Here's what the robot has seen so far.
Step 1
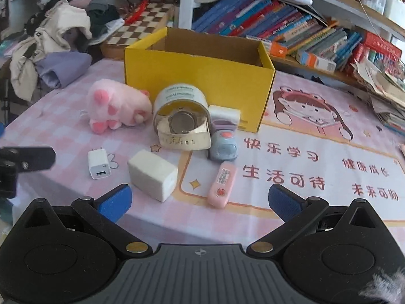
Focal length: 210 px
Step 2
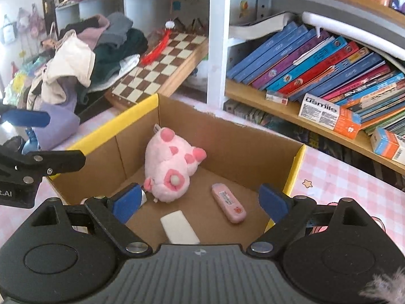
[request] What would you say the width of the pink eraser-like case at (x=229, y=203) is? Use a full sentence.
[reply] A grasp on the pink eraser-like case at (x=229, y=203) requires a jaw opening of about 2.7 centimetres.
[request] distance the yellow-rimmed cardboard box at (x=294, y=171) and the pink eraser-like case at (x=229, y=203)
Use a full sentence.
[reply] As the crow flies, the yellow-rimmed cardboard box at (x=294, y=171) to the pink eraser-like case at (x=229, y=203) is 11.5 centimetres.
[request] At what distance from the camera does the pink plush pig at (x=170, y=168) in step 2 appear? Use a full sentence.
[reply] Relative to the camera, the pink plush pig at (x=170, y=168) in step 2 sits at a depth of 28.7 centimetres.
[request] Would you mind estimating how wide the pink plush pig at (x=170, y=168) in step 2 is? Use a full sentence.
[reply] Width-wise, the pink plush pig at (x=170, y=168) in step 2 comes in at 7.7 centimetres.
